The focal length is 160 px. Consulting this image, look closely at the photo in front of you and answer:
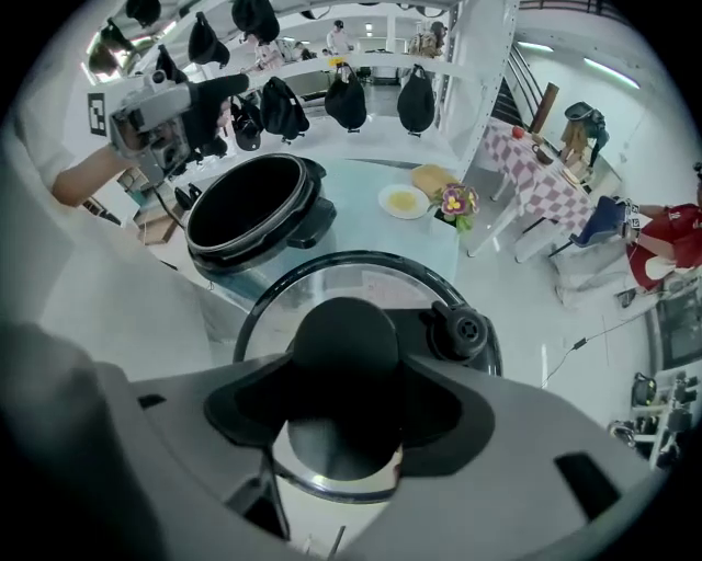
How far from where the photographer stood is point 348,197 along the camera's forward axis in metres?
0.49

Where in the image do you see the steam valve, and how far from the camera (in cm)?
(460, 330), 10.8 cm

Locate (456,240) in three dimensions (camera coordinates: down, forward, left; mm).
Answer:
(-93, 391, -289)

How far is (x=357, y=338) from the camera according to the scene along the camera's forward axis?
3.75 inches

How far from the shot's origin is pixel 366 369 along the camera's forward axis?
8.8cm

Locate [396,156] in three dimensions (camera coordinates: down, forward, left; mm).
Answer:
(-575, 680, -231)

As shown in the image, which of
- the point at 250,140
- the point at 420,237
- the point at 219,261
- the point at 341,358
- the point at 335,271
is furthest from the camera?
the point at 250,140

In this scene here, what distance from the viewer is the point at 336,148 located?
2.243 feet

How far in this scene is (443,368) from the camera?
0.07 m

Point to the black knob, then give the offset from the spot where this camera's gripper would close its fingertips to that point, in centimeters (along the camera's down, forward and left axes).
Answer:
(343, 334), offset (-1.7, -1.0, -0.4)

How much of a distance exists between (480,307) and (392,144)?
1.16 m

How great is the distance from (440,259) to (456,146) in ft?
2.61

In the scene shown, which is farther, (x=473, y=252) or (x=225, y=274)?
(x=473, y=252)

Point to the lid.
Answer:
[362,287]

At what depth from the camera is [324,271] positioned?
0.523ft

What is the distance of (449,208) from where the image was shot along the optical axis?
0.990 feet

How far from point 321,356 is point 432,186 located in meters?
0.57

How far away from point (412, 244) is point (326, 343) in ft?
1.22

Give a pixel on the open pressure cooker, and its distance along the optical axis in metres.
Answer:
(246, 207), 0.305 metres

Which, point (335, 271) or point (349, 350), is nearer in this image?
point (349, 350)

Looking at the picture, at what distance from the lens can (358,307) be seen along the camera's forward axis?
103 mm
